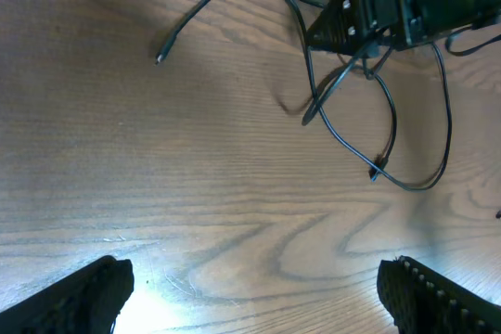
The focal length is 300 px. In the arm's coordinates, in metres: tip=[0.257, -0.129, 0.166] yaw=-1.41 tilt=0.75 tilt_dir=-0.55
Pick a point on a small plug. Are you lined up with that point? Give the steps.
Small plug: at (381, 160)
Going straight down, the gripper lands at: (142, 223)
Error right in the picture ≈ 0.301 m
Error up in the picture ≈ 0.072 m
Picture right, in the arm's axes = (cos(yaw), sin(yaw)) = (cos(-1.41), sin(-1.41)) = (0.160, -0.987)
Picture up, in the arm's axes = (-sin(yaw), cos(yaw)) = (0.987, 0.160)
Move = error right × picture right + error up × picture up = 0.301 × (0.160, -0.987) + 0.072 × (0.987, 0.160) = (0.119, -0.286) m
Goal = tip + move = (0.257, -0.129) + (0.119, -0.286) = (0.376, -0.415) m
Length of the move = √(0.119² + (-0.286)²) = 0.310 m
Lined up (within 0.02 m)? 0.310 ≥ 0.02, so no
